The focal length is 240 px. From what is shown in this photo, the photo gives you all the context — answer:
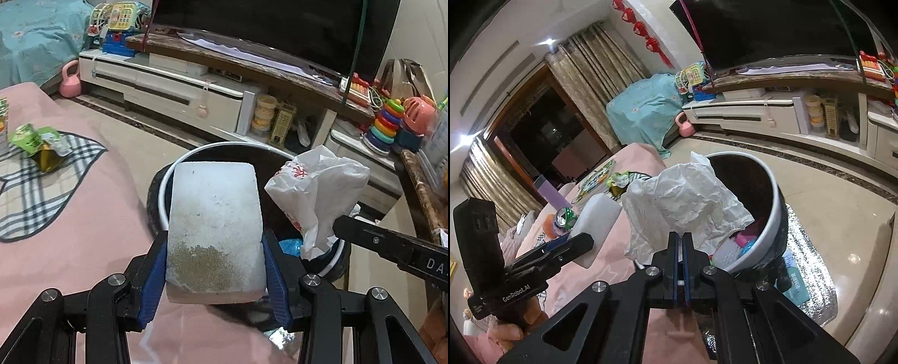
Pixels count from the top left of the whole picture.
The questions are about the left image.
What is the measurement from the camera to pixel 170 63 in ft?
3.410

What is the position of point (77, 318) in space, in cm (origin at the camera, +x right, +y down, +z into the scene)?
(-4.9, 4.7, 5.9)

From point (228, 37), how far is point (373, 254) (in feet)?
3.726

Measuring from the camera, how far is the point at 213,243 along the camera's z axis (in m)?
0.107

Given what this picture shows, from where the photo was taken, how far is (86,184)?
0.236 meters

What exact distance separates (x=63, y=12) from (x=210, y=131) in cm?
134.3

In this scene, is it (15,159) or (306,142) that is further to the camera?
(306,142)

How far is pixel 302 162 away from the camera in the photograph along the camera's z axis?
0.171 m

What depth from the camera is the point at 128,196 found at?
0.242 metres

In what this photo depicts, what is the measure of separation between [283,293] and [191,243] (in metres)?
0.050

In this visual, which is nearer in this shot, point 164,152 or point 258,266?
point 258,266

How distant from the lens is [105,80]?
48.15 inches

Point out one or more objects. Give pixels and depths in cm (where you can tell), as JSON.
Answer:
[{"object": "TV cabinet", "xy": [178, 85], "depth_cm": 104.6}, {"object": "pink-covered table", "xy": [71, 269], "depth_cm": 16.7}, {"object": "white foam block", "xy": [215, 227], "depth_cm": 11.3}, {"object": "round white-rimmed trash bin", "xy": [221, 147], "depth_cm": 30.0}, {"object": "plaid heart-shaped mat", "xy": [37, 188], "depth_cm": 21.6}, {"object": "green carton", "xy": [37, 147]}]

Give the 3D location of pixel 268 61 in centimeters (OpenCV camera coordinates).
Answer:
(20.3, -53.9, 95.7)

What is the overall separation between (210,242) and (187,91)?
1.055 metres

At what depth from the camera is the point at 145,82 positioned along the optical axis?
43.77 inches

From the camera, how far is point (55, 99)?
127.7 centimetres

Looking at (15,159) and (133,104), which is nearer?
(15,159)
